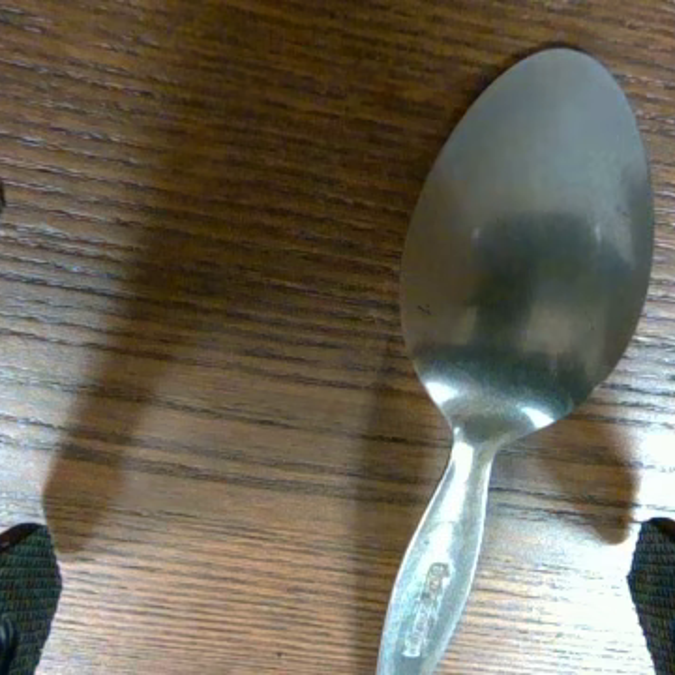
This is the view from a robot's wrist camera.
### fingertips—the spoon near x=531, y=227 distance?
~0.057 m

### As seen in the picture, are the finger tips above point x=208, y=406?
no

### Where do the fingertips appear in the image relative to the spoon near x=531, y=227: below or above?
below

